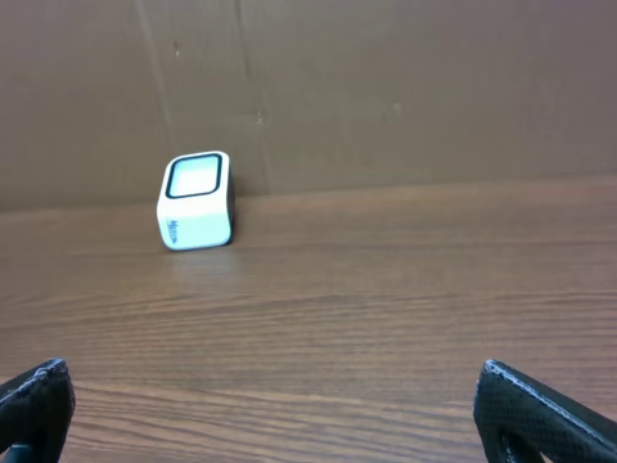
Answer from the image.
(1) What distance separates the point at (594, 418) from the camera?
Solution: 70 millimetres
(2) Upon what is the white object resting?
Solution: A brown wood-grain surface
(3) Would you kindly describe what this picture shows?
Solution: A small white, rounded box-like object with a dark-bordered, pale panel on top sits on a brown wood-grain surface near a plain brown wall, with two black gripper fingers visible at the lower corners.
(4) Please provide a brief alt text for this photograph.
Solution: Small white device on wooden surface
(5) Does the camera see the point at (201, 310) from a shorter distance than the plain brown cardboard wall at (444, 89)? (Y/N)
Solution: Y
